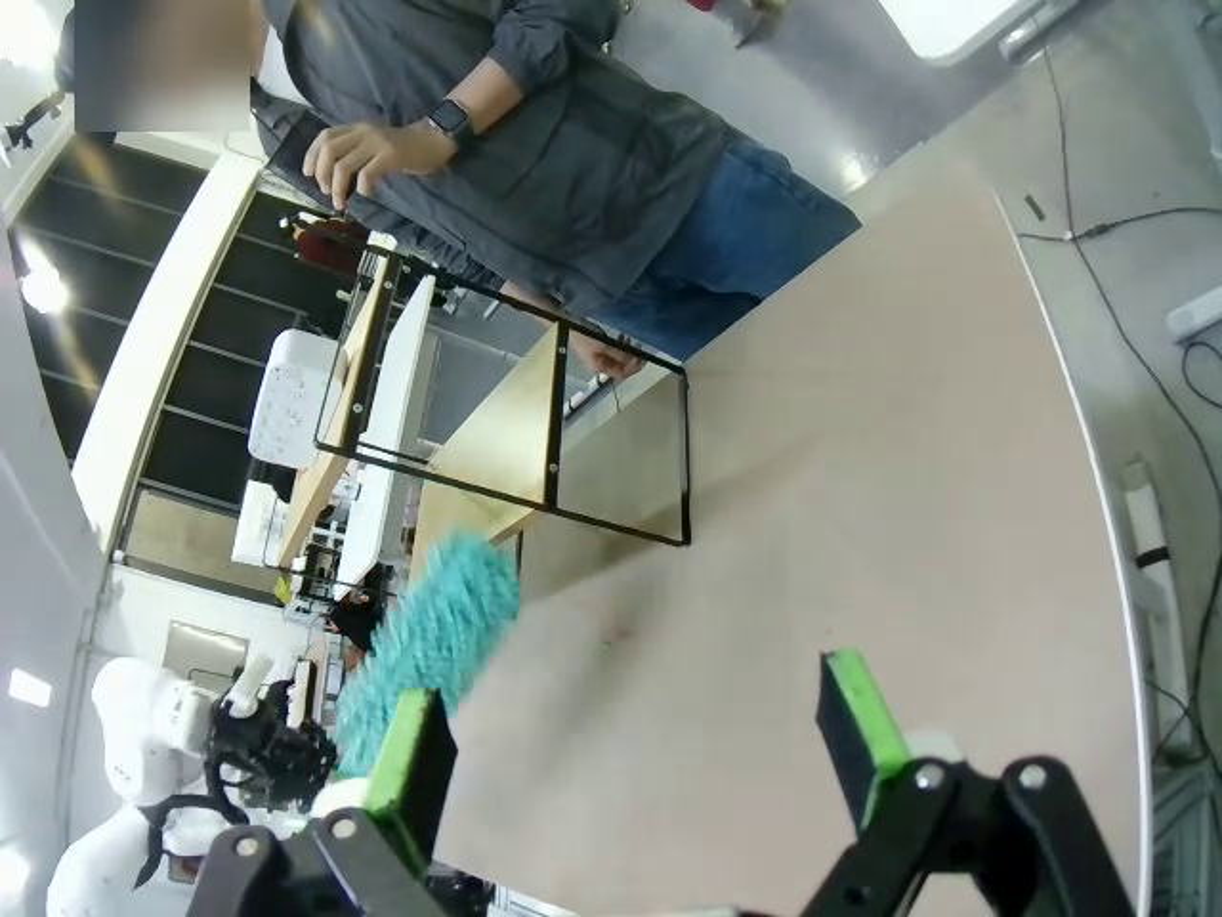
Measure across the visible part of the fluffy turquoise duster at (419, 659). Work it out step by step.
Actual size ~ 10.6 cm
Opposite edges: (377, 632), (467, 691)
Size in the image = sqrt((467 - 377)**2 + (691 - 632)**2) = 108 px
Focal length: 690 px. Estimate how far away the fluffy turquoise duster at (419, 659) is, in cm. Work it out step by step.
Distance from the camera = focal length * actual size / size in the image = 690 * 10.6 / 108 = 67.7 cm
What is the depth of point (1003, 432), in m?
0.402
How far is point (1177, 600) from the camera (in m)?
0.876
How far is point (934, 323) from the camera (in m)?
0.472
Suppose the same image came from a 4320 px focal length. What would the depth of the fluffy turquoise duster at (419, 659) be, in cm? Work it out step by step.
Distance from the camera = focal length * actual size / size in the image = 4320 * 10.6 / 108 = 424.0 cm
